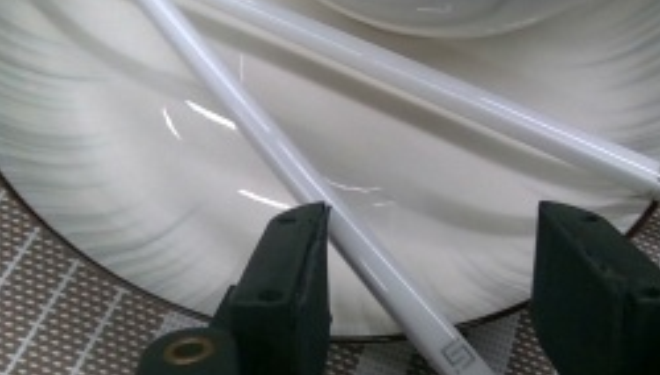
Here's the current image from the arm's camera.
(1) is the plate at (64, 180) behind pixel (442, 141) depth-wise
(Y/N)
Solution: N.
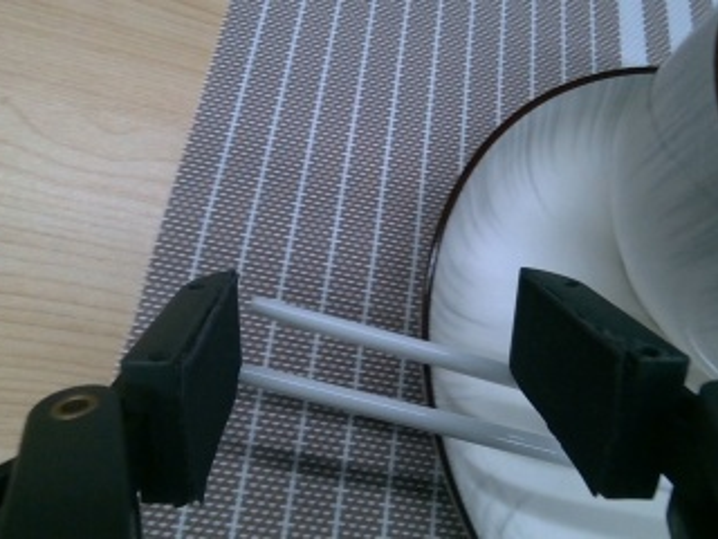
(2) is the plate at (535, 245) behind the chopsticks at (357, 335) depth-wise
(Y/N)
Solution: Y.
